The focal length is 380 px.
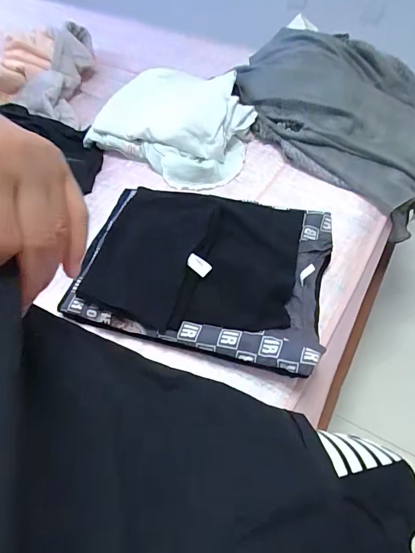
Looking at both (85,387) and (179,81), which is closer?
(85,387)

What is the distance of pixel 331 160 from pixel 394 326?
723mm

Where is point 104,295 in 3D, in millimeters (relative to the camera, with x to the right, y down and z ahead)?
(-149, 28, 543)

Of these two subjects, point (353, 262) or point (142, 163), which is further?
point (142, 163)

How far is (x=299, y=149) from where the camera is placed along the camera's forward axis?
747mm

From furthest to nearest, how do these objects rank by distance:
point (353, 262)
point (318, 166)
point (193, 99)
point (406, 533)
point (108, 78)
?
point (108, 78) > point (193, 99) > point (318, 166) > point (353, 262) > point (406, 533)

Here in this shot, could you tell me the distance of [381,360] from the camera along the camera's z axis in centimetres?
123.1

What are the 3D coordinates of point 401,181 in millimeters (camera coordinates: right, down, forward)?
(362, -176, 702)

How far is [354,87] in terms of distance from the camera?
2.410 feet

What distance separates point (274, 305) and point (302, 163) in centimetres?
35.2

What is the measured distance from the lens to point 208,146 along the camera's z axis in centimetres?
72.3

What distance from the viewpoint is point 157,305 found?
53.5 cm

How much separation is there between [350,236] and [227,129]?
0.311 metres

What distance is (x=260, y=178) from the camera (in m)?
0.741

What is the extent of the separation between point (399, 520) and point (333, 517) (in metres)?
0.084

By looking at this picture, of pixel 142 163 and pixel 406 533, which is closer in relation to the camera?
pixel 406 533

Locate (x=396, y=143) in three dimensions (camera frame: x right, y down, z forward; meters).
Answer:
(0.374, -0.262, 0.744)

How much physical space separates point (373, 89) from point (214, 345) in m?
0.619

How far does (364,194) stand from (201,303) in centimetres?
38.8

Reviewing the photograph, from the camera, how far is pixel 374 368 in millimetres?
1230

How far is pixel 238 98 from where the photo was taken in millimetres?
762

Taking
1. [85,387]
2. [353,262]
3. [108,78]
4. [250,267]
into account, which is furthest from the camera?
[108,78]

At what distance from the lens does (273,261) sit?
1.838ft
